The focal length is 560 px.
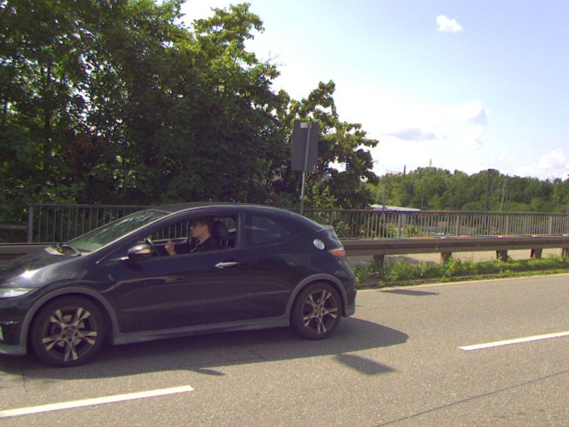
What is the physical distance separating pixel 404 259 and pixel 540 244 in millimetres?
6096

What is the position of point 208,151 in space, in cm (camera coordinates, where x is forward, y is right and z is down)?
(1314, -183, -143)

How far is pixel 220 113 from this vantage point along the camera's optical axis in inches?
524

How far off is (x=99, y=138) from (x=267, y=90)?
558 centimetres

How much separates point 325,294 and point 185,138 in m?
10.1

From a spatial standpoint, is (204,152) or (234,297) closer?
(234,297)

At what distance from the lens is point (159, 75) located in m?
12.9

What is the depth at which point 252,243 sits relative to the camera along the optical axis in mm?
6136

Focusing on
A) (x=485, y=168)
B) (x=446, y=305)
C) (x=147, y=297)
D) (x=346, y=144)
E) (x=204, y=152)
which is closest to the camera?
(x=147, y=297)

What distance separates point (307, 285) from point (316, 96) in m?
13.3

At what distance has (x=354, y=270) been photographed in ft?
20.9

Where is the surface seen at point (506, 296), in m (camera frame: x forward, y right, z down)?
(9.00, 3.49, 1.26)

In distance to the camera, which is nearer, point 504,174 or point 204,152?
point 204,152

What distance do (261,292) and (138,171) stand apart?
7.75 metres

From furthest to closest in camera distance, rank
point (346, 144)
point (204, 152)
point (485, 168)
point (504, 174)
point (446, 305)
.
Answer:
point (504, 174), point (485, 168), point (346, 144), point (204, 152), point (446, 305)

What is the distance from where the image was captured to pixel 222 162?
13.0 m

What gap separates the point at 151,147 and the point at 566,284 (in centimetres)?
931

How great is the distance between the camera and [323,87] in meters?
18.7

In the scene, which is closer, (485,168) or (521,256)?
(521,256)

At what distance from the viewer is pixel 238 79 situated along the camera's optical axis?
13.1 metres

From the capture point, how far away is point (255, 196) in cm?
1577

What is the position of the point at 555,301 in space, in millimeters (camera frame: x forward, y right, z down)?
(8833, 4166, 1303)

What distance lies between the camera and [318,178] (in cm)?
2000
